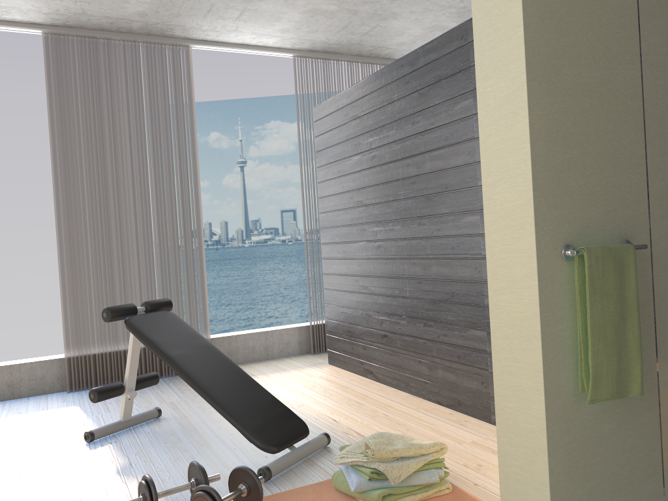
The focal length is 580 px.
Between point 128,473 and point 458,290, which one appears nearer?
point 128,473

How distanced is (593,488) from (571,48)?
125 centimetres

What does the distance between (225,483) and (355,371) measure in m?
2.00

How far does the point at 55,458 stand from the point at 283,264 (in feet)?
103

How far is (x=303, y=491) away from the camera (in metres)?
2.38

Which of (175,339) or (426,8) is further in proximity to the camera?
(426,8)

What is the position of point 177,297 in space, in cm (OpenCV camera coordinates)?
(-129, 39, 478)

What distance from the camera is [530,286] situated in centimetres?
158

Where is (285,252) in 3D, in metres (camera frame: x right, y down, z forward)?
(-2.88, 0.14, 34.25)

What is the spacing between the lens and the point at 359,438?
298 centimetres

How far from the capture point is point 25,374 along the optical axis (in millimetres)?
4324

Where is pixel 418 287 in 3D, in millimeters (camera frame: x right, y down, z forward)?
(526, 229, 3600)

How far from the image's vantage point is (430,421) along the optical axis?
3.18 meters

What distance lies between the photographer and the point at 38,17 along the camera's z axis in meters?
4.18

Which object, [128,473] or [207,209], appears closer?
[128,473]

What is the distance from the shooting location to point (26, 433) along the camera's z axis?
11.3 feet

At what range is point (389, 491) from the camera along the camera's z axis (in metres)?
2.15

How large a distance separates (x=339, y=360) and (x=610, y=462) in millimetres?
3085

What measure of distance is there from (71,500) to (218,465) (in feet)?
2.09

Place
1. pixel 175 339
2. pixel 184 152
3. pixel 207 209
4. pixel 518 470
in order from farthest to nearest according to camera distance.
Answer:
pixel 207 209 → pixel 184 152 → pixel 175 339 → pixel 518 470

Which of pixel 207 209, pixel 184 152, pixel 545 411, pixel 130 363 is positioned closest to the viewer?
pixel 545 411

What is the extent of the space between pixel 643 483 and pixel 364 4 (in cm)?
366

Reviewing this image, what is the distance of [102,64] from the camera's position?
452cm
